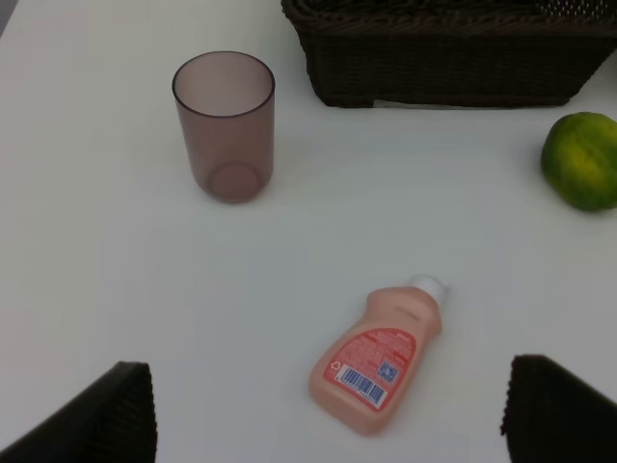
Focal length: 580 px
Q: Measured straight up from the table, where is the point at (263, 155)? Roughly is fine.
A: 0.04 metres
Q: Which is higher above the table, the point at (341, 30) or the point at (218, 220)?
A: The point at (341, 30)
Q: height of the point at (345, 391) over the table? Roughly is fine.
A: 0.03 metres
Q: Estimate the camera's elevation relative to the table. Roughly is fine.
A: 0.37 metres
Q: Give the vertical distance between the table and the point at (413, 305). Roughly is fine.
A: 0.03 metres
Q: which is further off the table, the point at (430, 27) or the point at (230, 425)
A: The point at (430, 27)
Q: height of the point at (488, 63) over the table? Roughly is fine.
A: 0.06 metres
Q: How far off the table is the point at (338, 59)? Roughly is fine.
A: 0.06 metres
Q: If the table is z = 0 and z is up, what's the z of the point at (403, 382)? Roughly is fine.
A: 0.03 metres
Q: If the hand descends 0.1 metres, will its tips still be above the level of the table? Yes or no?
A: Yes
